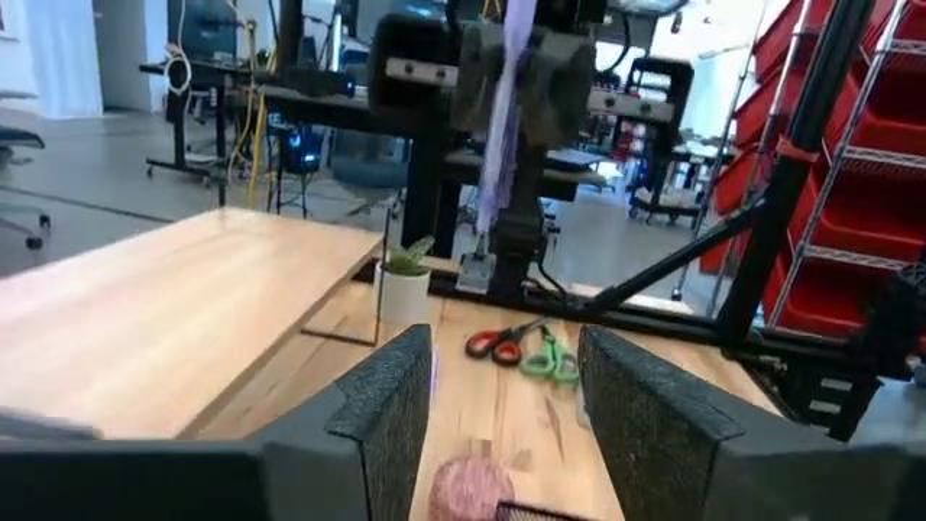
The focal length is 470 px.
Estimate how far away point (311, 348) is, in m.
0.565
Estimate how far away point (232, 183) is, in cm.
371.1
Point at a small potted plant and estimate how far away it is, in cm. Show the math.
Location: (402, 277)
Edge pixels: (400, 323), (404, 248)
Size in pixels = √((404 − 400)² + (323 − 248)²) = 75 px
Real size ≈ 10.4 cm
Distance = focal length × real size / size in pixels = 470 × 10.4 / 75 = 65.2 cm
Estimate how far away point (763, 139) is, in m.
2.338
